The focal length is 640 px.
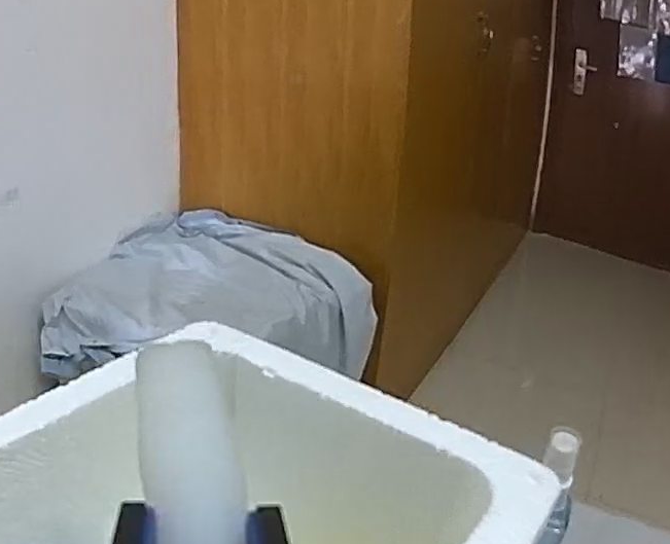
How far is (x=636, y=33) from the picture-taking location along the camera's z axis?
308.1 centimetres

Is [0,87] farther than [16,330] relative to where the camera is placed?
No

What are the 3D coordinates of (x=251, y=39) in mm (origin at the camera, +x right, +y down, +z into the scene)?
(-170, -538, 1377)

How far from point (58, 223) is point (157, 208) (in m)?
0.328

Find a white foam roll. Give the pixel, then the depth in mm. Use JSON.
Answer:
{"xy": [190, 482], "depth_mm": 120}

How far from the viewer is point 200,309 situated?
1.196 m

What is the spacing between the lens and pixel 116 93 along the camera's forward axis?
4.311 ft

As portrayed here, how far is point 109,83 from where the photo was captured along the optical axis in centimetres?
128.6

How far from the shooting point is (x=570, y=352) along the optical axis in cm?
231.0

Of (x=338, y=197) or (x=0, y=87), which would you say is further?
(x=338, y=197)

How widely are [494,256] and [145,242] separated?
1712 millimetres

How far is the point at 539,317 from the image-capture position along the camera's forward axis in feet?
8.405

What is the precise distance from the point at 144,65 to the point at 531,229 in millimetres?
2853

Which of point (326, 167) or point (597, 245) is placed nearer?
point (326, 167)

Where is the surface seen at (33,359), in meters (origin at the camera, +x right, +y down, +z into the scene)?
(-0.650, 0.182, 1.248)

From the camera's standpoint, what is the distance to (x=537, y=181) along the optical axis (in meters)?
3.606

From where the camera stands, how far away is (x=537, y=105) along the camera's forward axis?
3.195 metres

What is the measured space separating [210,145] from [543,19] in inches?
88.67
